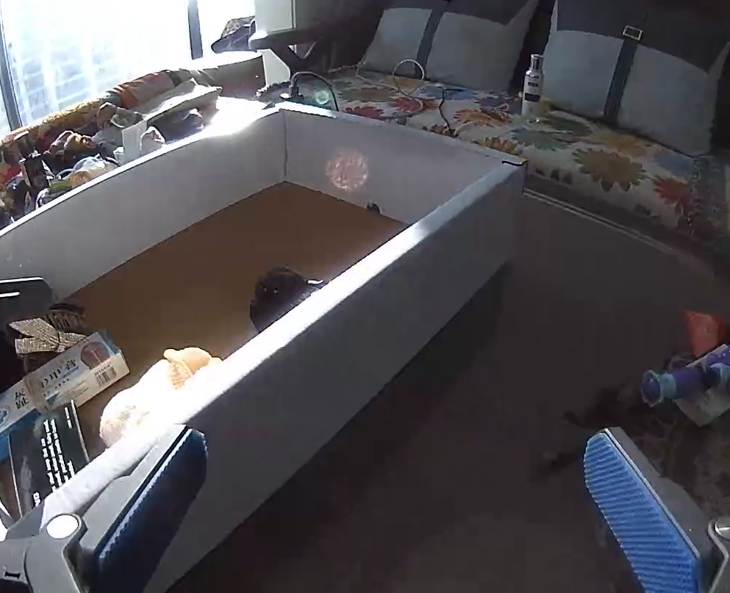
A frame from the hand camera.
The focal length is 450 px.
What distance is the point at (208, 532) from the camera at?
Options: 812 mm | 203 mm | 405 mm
203 mm
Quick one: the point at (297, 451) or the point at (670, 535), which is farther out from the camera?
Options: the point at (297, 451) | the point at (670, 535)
the point at (297, 451)
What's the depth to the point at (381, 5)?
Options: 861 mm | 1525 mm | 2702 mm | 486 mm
1525 mm
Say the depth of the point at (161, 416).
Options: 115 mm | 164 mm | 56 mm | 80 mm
164 mm
